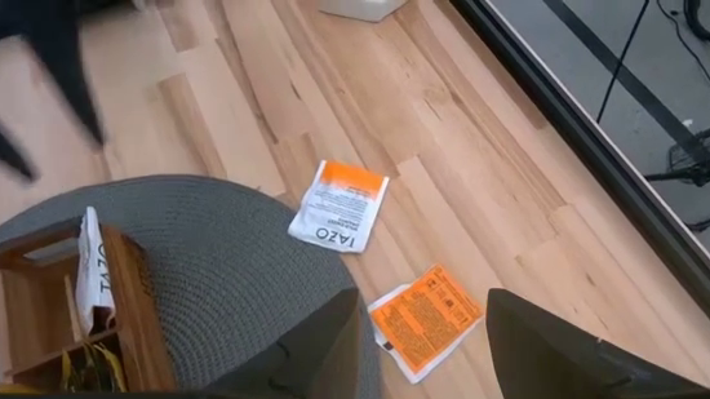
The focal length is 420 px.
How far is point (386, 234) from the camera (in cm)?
35.0
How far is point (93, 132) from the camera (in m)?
0.198
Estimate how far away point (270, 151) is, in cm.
38.2
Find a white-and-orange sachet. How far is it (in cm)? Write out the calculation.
Location: (340, 205)
Edge pixels: (304, 194), (375, 219)
Apparent size = √((375 - 304)² + (219 - 194)²) = 75 px
Real size ≈ 6.4 cm
Distance = focal length · real size / apparent size = 420 · 6.4 / 75 = 35.8 cm
